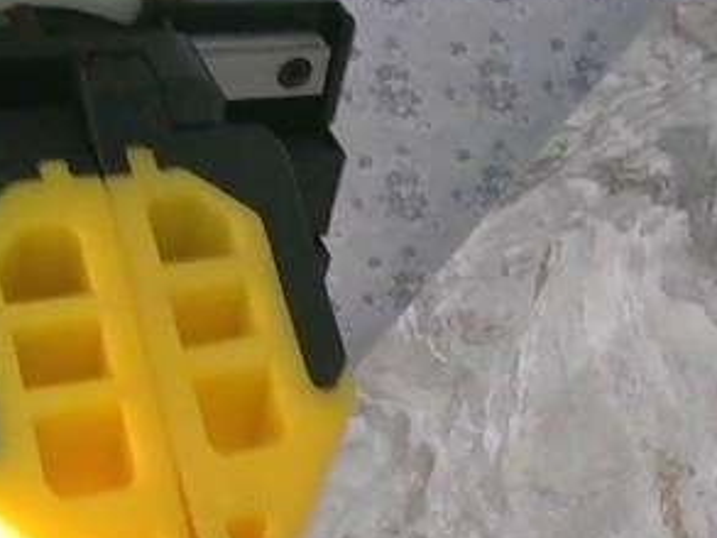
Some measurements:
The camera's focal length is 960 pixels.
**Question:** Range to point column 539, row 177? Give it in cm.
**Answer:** I'd say 73 centimeters.

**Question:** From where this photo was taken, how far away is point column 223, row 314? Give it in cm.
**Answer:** The depth is 12 centimeters.

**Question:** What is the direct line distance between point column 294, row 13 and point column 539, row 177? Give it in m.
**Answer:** Close to 0.59 meters.

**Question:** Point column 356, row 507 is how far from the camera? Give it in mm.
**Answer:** Maybe 648 millimeters.

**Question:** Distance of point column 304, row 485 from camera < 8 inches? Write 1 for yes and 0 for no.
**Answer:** 1

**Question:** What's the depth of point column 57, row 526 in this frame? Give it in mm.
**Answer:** About 101 millimeters from the camera.

